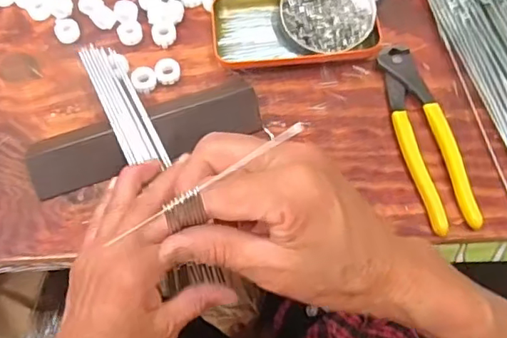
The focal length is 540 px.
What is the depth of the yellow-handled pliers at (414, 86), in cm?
44.9
